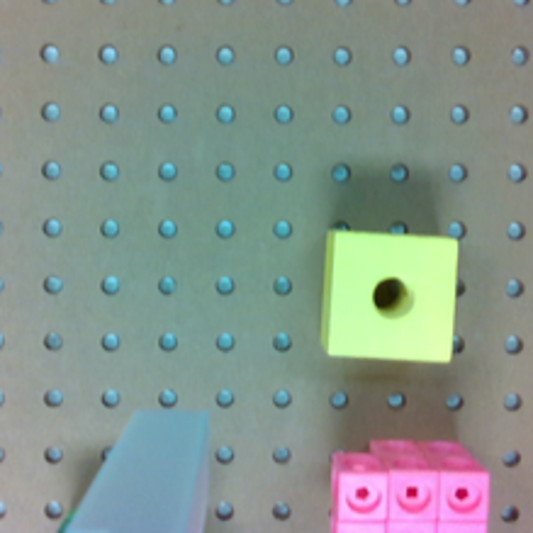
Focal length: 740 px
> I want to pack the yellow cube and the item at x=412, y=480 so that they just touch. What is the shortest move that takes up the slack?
4cm.
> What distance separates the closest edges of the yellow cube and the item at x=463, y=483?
4cm.
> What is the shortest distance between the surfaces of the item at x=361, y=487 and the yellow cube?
4cm.
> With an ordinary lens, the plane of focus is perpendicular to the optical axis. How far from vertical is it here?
85°.
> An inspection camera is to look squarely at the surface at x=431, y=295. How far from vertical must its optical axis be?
1°.
